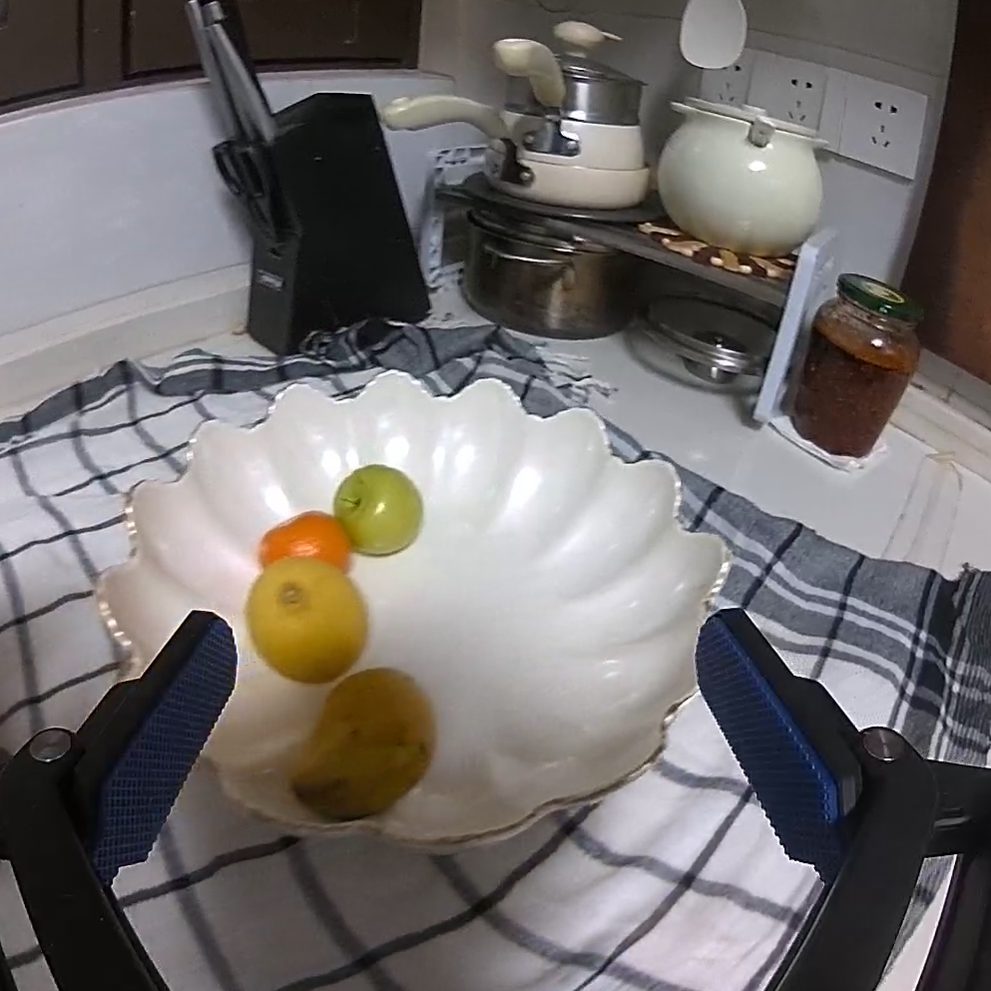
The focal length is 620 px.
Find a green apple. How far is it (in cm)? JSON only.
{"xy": [379, 509], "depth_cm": 31.7}
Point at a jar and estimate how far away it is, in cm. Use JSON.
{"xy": [856, 364], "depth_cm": 42.4}
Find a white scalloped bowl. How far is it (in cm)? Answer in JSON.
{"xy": [557, 474], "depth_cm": 35.9}
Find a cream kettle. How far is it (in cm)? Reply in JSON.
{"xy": [742, 175], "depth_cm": 44.6}
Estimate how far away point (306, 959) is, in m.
0.163
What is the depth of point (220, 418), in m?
0.452
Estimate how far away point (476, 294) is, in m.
0.637
